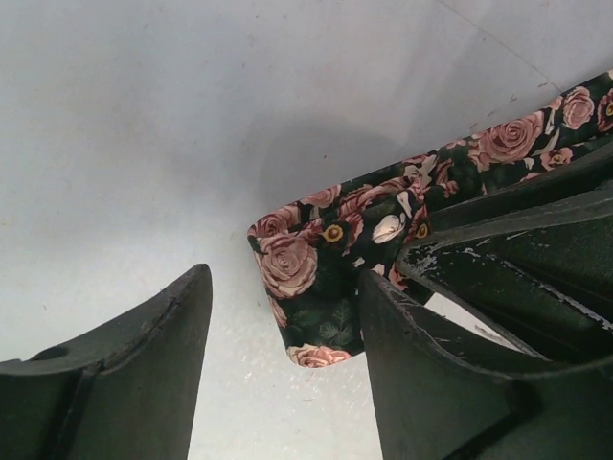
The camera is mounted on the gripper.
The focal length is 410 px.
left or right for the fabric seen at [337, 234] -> right
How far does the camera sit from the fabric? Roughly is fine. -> around 15 cm
